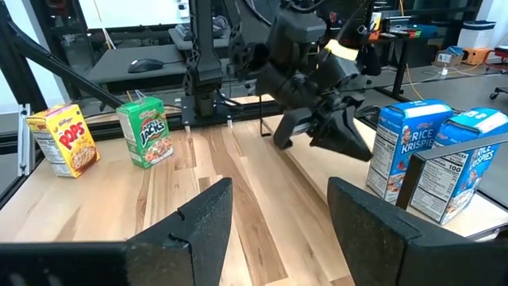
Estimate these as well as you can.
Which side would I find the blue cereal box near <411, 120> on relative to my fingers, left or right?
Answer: right
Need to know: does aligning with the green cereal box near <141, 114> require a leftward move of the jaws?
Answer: yes
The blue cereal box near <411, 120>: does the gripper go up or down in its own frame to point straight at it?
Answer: down
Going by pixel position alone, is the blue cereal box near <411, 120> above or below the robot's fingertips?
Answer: above
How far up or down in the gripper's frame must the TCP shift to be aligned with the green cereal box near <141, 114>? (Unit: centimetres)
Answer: 5.8 down
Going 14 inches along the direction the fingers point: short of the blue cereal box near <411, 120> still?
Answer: no
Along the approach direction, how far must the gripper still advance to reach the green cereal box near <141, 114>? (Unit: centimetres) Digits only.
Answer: 34.5
